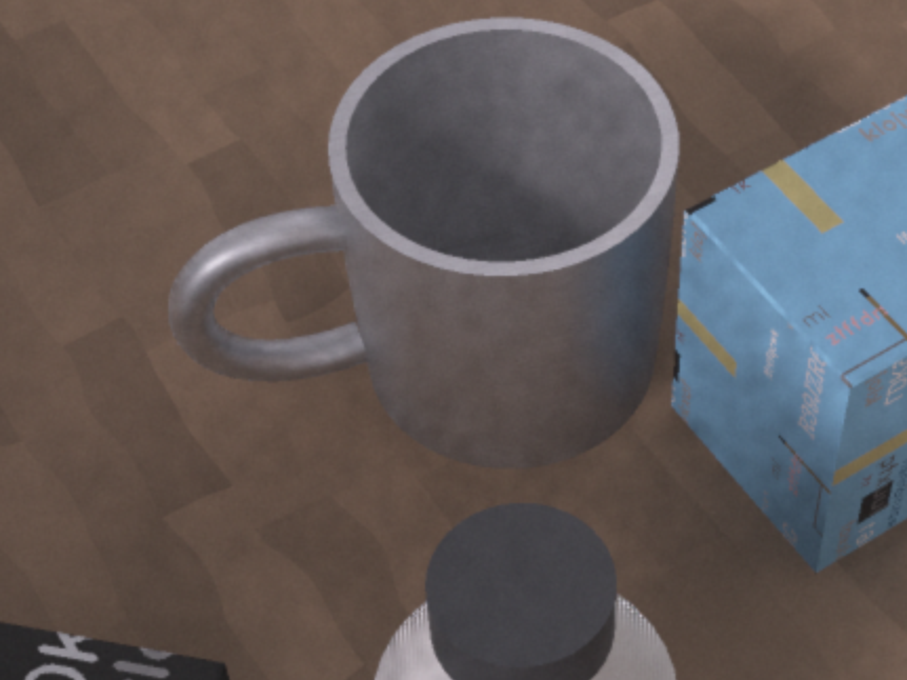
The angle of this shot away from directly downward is 38 degrees.
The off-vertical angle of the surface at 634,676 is 28 degrees.
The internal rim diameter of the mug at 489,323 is 0.068 m.
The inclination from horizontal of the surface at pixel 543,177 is 87 degrees.
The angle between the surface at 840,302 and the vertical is 90 degrees.
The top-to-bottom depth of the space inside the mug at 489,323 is 0.067 m.
